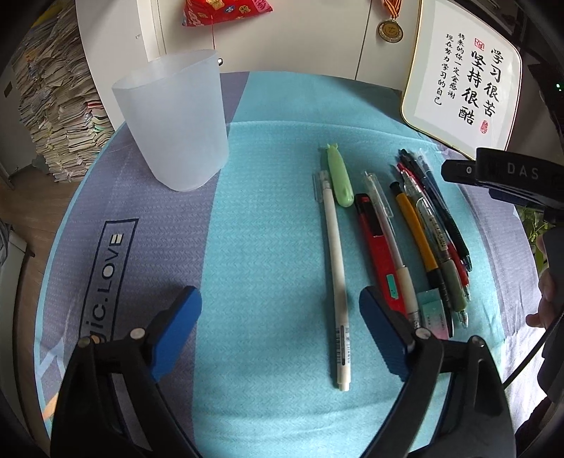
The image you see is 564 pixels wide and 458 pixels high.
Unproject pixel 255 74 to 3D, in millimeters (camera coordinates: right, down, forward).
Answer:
(-46, -258, 289)

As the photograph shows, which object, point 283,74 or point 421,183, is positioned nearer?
point 421,183

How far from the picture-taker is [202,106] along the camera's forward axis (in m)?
0.11

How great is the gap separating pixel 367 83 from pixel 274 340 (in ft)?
1.33

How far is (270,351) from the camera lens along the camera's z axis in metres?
0.11

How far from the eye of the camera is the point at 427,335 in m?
0.06

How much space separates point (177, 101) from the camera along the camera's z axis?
3.78 inches

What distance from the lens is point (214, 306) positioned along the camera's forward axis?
0.388 feet

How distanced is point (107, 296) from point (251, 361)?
112mm

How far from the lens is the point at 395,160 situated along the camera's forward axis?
7.56 inches

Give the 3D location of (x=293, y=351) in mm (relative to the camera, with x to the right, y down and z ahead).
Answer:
(5, 68, 107)

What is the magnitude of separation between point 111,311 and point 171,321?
0.08 m

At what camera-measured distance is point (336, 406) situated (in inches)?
3.53

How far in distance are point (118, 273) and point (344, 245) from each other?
16.4 cm

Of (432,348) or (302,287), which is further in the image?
(302,287)

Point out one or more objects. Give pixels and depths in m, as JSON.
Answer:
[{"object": "red utility knife", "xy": [377, 242], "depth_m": 0.134}, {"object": "white pen", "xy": [336, 267], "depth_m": 0.129}, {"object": "green pen", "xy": [340, 173], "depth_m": 0.161}, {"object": "frosted plastic cup", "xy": [173, 123], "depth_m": 0.107}, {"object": "pastel eraser", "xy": [435, 311], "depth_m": 0.109}, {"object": "orange pen", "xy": [417, 232], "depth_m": 0.143}]

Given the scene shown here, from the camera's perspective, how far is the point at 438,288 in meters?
0.12

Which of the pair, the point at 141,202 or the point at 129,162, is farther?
the point at 129,162
